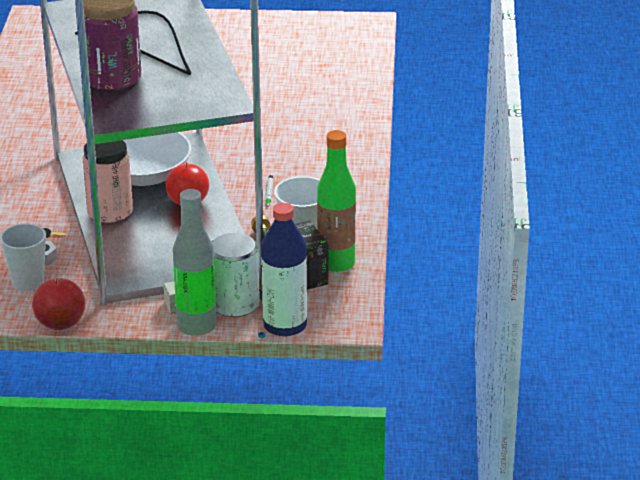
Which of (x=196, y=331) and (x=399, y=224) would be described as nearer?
(x=196, y=331)

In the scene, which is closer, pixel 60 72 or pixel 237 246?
pixel 237 246

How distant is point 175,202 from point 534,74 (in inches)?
87.85

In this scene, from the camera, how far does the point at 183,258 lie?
2.82m

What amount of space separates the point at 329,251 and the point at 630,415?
3.949ft

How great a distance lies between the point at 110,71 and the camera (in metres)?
2.89

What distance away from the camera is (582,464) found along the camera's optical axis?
3.86 meters

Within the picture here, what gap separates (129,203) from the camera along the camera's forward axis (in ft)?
10.26

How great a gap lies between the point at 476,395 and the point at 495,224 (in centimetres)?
76.3

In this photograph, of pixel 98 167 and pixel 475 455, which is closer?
pixel 98 167

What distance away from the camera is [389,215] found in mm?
4620

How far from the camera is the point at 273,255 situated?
2817 mm

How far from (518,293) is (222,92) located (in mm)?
537

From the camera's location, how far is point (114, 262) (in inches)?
119.38

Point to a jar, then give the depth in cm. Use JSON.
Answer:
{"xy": [112, 43], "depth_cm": 286.0}

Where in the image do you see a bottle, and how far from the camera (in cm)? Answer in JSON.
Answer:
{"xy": [284, 275], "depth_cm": 283.2}

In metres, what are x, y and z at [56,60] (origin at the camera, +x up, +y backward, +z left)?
(0.336, -3.617, 0.493)

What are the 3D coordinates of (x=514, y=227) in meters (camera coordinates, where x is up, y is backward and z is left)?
(0.018, -2.752, -0.277)

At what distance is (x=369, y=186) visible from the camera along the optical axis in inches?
127.69
